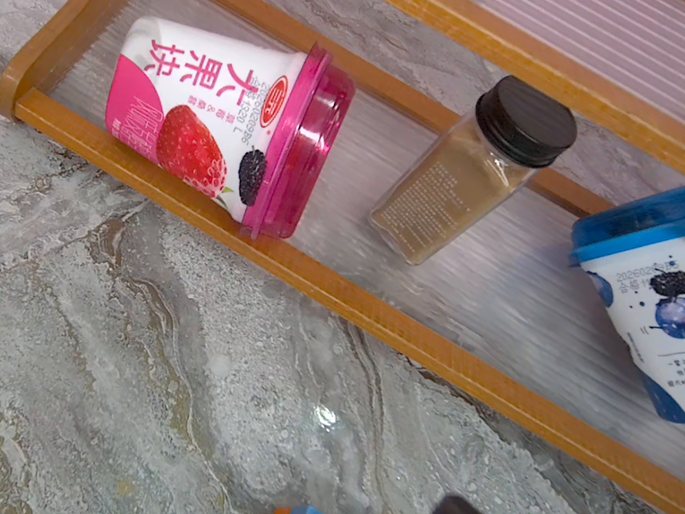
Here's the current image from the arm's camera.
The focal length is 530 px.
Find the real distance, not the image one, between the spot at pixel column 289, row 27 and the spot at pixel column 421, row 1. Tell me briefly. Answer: About 20cm apart.
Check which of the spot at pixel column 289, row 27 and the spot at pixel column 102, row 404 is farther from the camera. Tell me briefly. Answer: The spot at pixel column 289, row 27.
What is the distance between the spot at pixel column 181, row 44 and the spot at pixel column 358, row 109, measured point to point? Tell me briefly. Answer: About 18cm, straight-line.
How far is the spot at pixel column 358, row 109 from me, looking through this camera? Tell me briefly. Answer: 40cm, roughly.
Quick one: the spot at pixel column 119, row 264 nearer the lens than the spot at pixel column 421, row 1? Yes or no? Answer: No
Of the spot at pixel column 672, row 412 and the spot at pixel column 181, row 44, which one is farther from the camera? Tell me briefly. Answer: The spot at pixel column 672, row 412 sits farther back.
